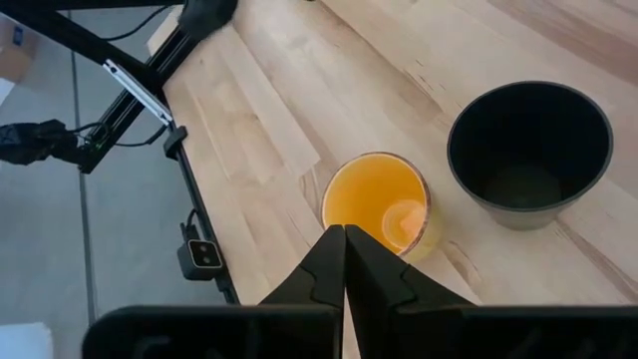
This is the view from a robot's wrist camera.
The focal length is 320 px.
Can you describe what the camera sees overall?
A wooden tabletop holds two round containers, with part of a dark gripper showing at the bottom. Past the table's edge are black metal parts, cables and a grey floor.

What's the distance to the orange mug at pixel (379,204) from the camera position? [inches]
12.7 inches

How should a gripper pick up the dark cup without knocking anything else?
Grip it gently by its sides or rim, coming from the side away from its neighbour.

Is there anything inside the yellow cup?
No, it looks empty.

